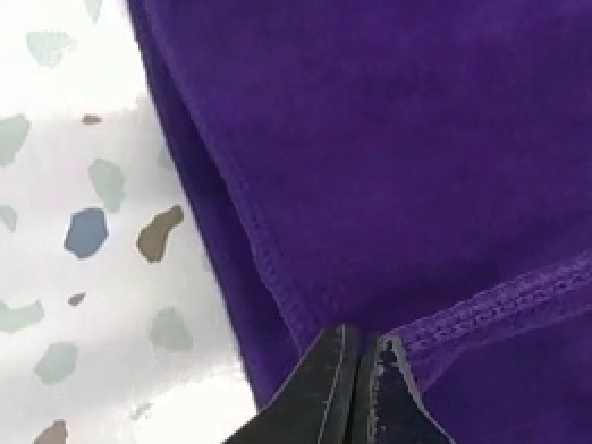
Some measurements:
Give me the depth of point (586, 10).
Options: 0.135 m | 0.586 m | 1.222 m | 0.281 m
0.281 m
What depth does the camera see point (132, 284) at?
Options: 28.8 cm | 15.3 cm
28.8 cm
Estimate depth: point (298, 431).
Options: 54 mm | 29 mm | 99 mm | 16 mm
99 mm
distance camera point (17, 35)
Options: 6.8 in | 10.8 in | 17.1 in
10.8 in
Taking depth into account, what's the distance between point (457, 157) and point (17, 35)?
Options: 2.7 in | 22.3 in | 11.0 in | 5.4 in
5.4 in
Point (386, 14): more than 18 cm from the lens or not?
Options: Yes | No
Yes
